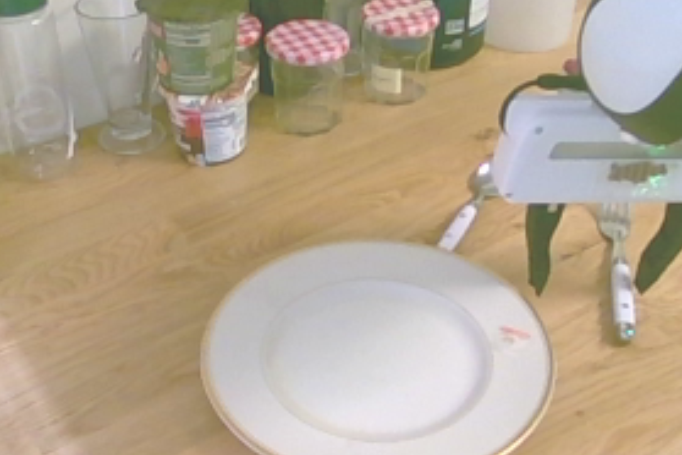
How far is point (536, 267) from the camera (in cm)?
73.6
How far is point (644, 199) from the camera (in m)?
0.69
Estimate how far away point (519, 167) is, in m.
0.67
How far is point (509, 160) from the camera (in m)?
0.66
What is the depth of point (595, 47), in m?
0.51
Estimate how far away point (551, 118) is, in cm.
64.4
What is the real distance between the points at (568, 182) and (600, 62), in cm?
18.5
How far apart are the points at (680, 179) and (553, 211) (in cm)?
9.0
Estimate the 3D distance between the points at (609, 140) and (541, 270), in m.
0.12
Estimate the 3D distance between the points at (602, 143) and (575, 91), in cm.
4.3
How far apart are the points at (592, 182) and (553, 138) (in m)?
0.05
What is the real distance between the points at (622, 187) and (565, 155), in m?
0.05
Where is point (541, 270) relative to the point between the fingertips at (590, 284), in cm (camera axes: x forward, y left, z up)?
-2.8, 4.6, 1.3
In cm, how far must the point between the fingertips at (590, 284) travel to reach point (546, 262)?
5.7
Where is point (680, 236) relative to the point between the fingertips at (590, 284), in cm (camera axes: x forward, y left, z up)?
-4.2, -5.5, 3.9
